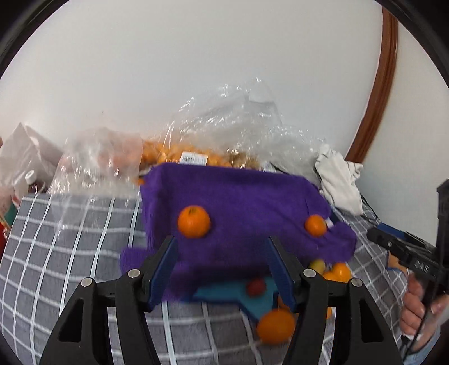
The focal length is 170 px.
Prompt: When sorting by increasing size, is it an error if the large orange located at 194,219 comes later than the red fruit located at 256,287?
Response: no

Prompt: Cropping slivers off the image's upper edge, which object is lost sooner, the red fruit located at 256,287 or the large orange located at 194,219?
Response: the large orange

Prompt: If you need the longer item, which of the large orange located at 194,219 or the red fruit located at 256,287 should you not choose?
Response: the red fruit

